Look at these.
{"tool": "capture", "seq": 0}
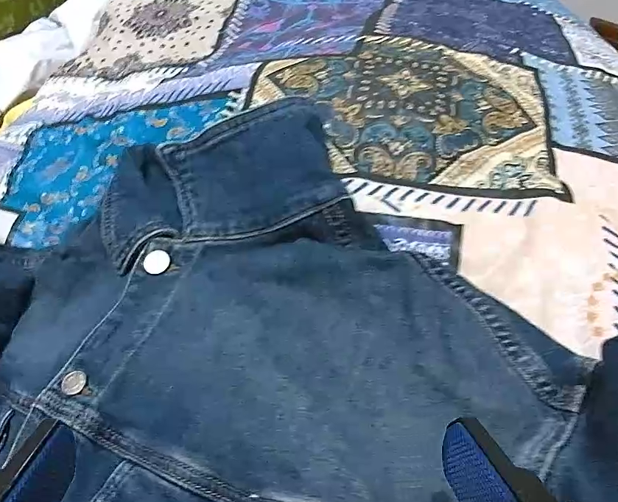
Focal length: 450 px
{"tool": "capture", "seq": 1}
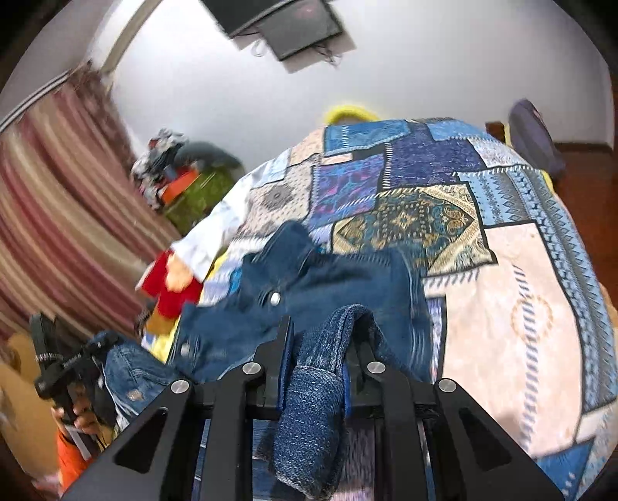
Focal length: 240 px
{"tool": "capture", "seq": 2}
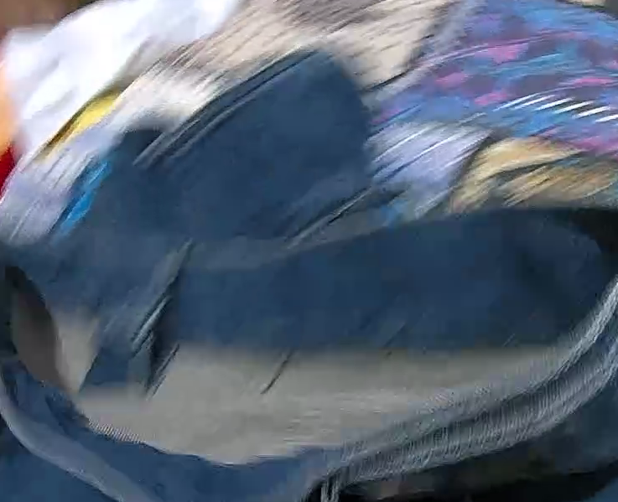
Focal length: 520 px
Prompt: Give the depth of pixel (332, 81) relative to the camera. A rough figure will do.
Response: around 20 centimetres

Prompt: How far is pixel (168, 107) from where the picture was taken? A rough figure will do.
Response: around 40 centimetres

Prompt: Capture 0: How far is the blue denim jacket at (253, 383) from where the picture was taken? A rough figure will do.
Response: around 21 centimetres

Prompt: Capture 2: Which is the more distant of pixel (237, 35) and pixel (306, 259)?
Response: pixel (237, 35)

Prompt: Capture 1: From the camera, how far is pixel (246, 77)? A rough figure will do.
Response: around 112 centimetres

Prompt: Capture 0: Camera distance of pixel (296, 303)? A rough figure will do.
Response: around 24 centimetres

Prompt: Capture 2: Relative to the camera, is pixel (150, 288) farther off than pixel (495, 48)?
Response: no

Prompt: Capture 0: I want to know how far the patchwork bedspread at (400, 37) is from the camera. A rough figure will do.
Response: around 38 centimetres

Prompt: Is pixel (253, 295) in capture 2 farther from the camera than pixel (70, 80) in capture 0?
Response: no

